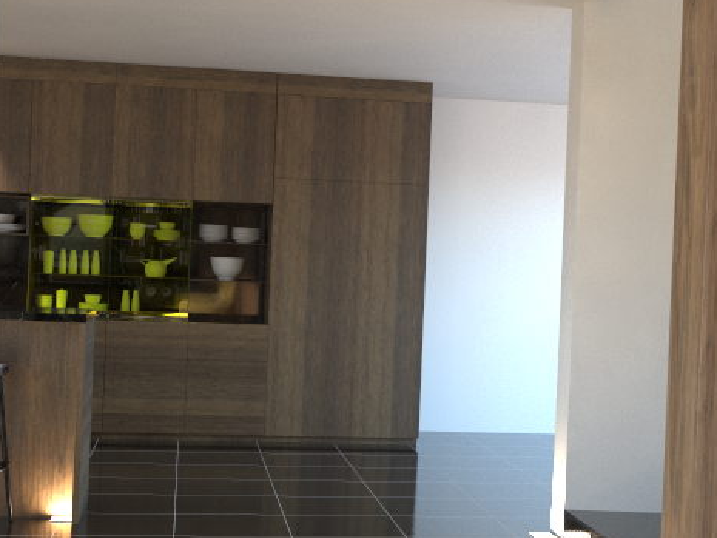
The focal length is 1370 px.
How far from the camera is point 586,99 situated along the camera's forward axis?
6.78 metres

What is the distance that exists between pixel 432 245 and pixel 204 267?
6.00ft

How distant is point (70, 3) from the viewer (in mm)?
7531

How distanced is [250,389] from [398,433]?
1.14 meters

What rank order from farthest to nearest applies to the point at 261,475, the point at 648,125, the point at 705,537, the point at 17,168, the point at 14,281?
the point at 14,281 > the point at 17,168 > the point at 261,475 > the point at 648,125 > the point at 705,537

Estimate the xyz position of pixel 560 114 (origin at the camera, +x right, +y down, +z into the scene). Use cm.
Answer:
(165, -126, 1112)

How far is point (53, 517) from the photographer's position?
22.8 feet

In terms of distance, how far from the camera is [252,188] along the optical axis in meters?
9.94

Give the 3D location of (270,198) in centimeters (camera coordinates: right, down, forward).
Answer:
(-64, -51, 996)

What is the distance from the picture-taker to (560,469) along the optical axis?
6.89m

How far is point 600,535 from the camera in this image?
6192 mm

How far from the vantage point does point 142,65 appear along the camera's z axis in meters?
9.84

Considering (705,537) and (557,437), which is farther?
(557,437)

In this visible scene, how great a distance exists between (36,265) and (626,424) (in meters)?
5.07

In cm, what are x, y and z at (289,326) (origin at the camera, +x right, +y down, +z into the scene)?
(-50, 42, 999)

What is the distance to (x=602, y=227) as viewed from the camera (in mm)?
6787

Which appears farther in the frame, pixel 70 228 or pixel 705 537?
pixel 70 228

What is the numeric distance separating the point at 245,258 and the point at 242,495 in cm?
328

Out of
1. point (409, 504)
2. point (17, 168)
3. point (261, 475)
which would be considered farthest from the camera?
point (17, 168)

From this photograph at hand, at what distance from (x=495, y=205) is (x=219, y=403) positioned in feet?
9.26

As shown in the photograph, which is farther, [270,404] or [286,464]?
[270,404]

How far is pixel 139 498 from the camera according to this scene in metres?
7.56

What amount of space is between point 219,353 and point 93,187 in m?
1.49
